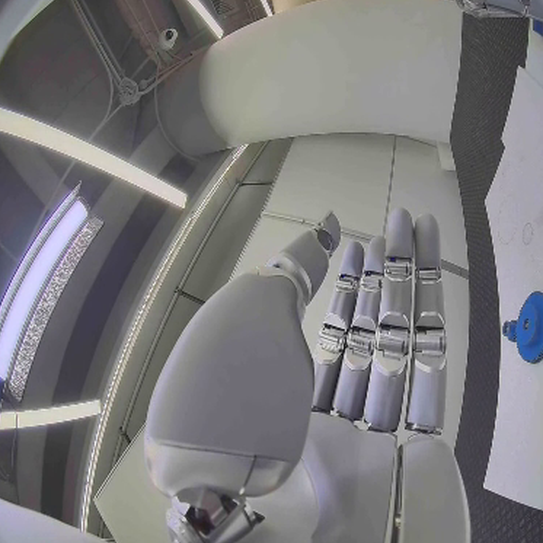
- Say which is more distant from the camera: the spot at (307, 111) or the spot at (184, 111).
= spot at (184, 111)
- Check whether the spot at (214, 98) lies at a greater depth than the spot at (220, 239).
= nope
- Distance of the spot at (393, 144) from the lens (meters)?
= 1.30
- Which is nearer in depth, the spot at (302, 108) or the spot at (153, 322)?
= spot at (302, 108)
